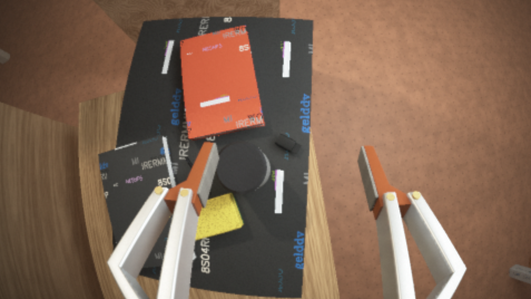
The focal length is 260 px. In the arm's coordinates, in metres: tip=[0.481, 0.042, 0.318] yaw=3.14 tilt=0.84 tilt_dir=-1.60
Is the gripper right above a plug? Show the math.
Plug: pixel (287, 144)
Spot straight below the gripper: (284, 166)
Offset right in the image ≈ 0.005 m
Offset up in the image ≈ 0.038 m
Image right, in the arm's axes = (cos(yaw), sin(yaw)) = (cos(3.14), sin(3.14)) = (-1.000, 0.002)
Image up, in the arm's axes = (-sin(yaw), cos(yaw)) = (-0.002, -1.000)
Move = offset right × image right + offset up × image up = 0.005 × (-1.000, 0.002) + 0.038 × (-0.002, -1.000) = (-0.005, -0.038) m
Goal = tip + move = (0.481, 0.042) + (-0.005, -0.038) = (0.476, 0.004) m
Length of the move = √((-0.005)² + (-0.038)²) = 0.038 m
Lined up (within 0.02 m)? 0.038 ≥ 0.02, so no
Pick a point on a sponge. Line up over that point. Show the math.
Sponge: pixel (218, 216)
Spot straight below the gripper: (284, 166)
Offset right in the image ≈ -0.110 m
Offset up in the image ≈ -0.090 m
Image right, in the arm's axes = (cos(yaw), sin(yaw)) = (cos(3.14), sin(3.14)) = (-1.000, 0.002)
Image up, in the arm's axes = (-sin(yaw), cos(yaw)) = (-0.002, -1.000)
Move = offset right × image right + offset up × image up = -0.110 × (-1.000, 0.002) + (-0.090) × (-0.002, -1.000) = (0.110, 0.090) m
Goal = tip + move = (0.481, 0.042) + (0.110, 0.090) = (0.591, 0.132) m
Length of the move = √(0.110² + 0.090²) = 0.142 m
Lined up before moving (within 0.02 m)? 0.142 ≥ 0.02, so no
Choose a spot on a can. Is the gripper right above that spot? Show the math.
Can: pixel (242, 167)
Spot straight below the gripper: (284, 166)
Offset right in the image ≈ -0.058 m
Offset up in the image ≈ -0.007 m
Image right, in the arm's axes = (cos(yaw), sin(yaw)) = (cos(3.14), sin(3.14)) = (-1.000, 0.002)
Image up, in the arm's axes = (-sin(yaw), cos(yaw)) = (-0.002, -1.000)
Move = offset right × image right + offset up × image up = -0.058 × (-1.000, 0.002) + (-0.007) × (-0.002, -1.000) = (0.058, 0.007) m
Goal = tip + move = (0.481, 0.042) + (0.058, 0.007) = (0.539, 0.049) m
Length of the move = √(0.058² + 0.007²) = 0.058 m
Lined up (within 0.02 m)? 0.058 ≥ 0.02, so no
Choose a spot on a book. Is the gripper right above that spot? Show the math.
Book: pixel (219, 84)
Spot straight below the gripper: (284, 166)
Offset right in the image ≈ -0.121 m
Offset up in the image ≈ 0.143 m
Image right, in the arm's axes = (cos(yaw), sin(yaw)) = (cos(3.14), sin(3.14)) = (-1.000, 0.002)
Image up, in the arm's axes = (-sin(yaw), cos(yaw)) = (-0.002, -1.000)
Move = offset right × image right + offset up × image up = -0.121 × (-1.000, 0.002) + 0.143 × (-0.002, -1.000) = (0.121, -0.143) m
Goal = tip + move = (0.481, 0.042) + (0.121, -0.143) = (0.602, -0.101) m
Length of the move = √(0.121² + (-0.143)²) = 0.187 m
Lined up (within 0.02 m)? 0.187 ≥ 0.02, so no
